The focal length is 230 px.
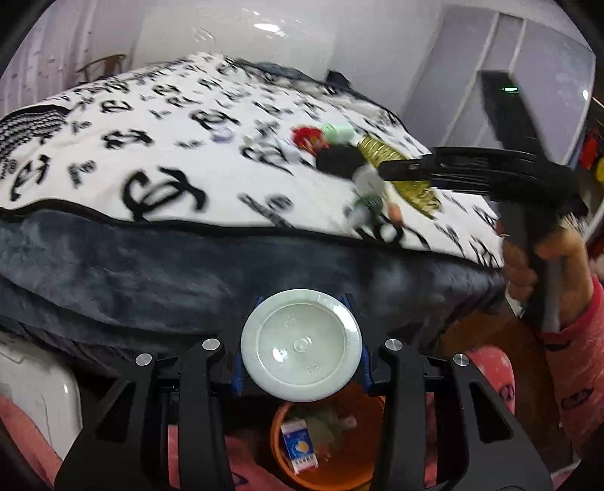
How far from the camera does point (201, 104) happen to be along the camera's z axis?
0.476 metres

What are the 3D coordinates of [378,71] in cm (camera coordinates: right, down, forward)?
(78.6, -184.6, 185.8)

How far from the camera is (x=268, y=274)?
0.194m

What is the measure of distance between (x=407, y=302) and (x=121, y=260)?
30.3 centimetres

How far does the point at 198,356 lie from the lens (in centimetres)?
7.1

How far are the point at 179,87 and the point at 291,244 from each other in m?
0.748

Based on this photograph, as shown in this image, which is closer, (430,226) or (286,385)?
(286,385)

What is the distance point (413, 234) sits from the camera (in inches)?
11.50

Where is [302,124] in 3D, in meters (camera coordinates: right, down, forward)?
(-0.002, -0.282, 0.489)

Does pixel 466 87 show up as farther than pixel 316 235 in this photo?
Yes

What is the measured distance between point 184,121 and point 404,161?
41.1 centimetres

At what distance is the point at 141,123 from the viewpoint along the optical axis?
32.1 cm

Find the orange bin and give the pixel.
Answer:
(350, 477)

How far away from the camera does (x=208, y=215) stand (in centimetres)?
20.9

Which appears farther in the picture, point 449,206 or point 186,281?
point 449,206

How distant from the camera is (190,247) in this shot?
0.596 feet

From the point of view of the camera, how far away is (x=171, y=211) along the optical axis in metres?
0.201

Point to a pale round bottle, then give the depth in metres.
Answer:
(301,345), 0.084 metres

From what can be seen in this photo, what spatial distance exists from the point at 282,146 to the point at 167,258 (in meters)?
0.279
